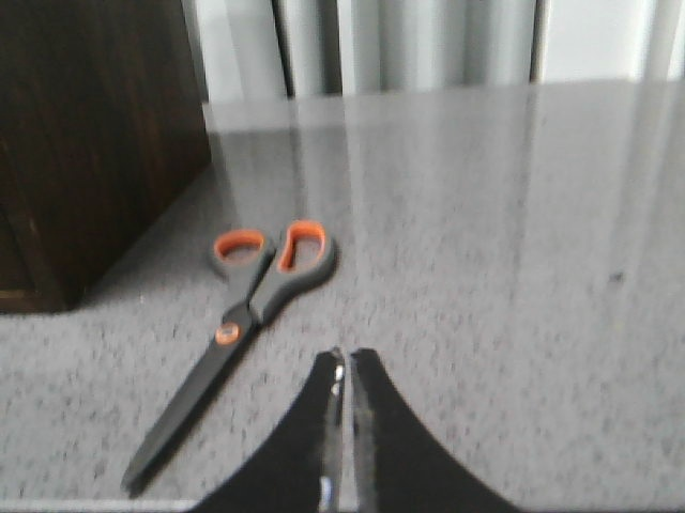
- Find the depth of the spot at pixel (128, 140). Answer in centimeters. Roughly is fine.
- 35 centimeters.
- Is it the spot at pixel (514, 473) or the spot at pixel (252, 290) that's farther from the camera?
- The spot at pixel (252, 290).
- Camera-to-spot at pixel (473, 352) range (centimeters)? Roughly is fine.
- 23 centimeters.
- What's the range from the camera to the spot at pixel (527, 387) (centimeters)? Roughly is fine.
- 21 centimeters.
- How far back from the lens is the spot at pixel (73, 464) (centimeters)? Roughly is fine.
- 19 centimeters.
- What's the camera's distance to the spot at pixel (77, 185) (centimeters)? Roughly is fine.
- 29 centimeters.
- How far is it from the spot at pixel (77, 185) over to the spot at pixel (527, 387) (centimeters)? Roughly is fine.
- 25 centimeters.
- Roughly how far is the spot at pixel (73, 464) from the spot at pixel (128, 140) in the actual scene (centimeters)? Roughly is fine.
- 22 centimeters.
